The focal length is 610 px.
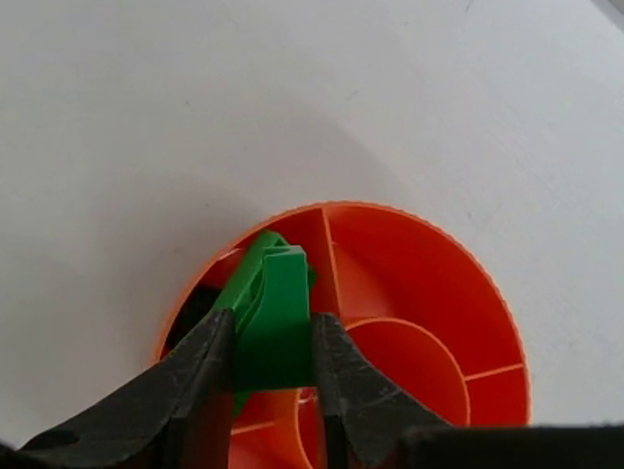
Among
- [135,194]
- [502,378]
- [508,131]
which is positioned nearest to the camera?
[502,378]

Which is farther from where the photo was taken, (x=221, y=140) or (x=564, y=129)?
(x=564, y=129)

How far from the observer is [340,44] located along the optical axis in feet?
1.13

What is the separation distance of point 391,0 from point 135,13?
0.15 m

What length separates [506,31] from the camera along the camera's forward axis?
381mm

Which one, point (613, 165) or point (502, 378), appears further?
point (613, 165)

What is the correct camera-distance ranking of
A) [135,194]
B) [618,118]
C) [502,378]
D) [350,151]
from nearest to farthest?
1. [502,378]
2. [135,194]
3. [350,151]
4. [618,118]

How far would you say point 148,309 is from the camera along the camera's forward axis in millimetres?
289

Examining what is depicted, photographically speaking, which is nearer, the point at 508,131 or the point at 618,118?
the point at 508,131

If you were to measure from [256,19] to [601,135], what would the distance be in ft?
0.75

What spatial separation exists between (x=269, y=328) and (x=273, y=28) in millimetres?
233

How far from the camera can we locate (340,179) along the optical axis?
331mm

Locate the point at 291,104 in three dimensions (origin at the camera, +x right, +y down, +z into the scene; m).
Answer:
(-0.011, -0.069, 0.328)

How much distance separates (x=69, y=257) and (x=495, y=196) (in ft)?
0.78

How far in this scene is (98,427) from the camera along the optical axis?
0.08m

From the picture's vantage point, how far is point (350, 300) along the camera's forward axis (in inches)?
11.05

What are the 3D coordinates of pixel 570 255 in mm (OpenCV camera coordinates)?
(157, 13, 372)

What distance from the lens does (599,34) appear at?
0.41 metres

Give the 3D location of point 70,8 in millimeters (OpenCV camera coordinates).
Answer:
(-119, -111, 299)

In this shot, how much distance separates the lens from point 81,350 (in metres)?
0.28

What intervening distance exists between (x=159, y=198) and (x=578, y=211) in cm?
25.3

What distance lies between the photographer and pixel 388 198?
1.112 ft

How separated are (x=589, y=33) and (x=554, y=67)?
4.0cm
